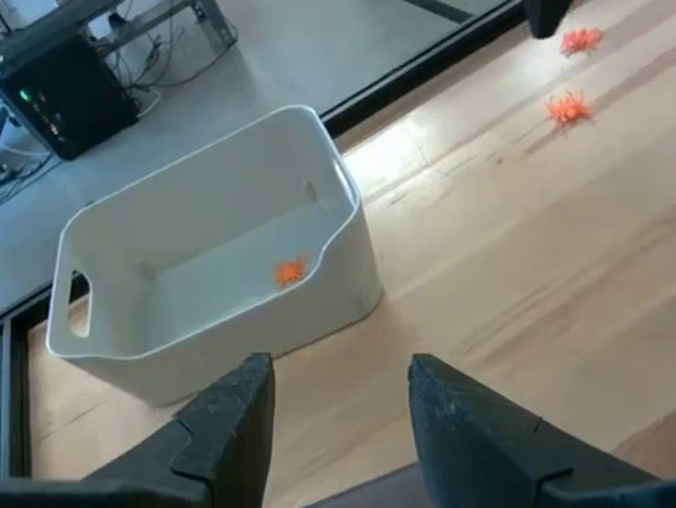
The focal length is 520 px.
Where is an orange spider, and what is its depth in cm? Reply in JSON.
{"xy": [570, 110], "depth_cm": 36.3}
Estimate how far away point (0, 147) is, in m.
3.110
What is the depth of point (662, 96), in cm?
33.9
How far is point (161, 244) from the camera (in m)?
0.397
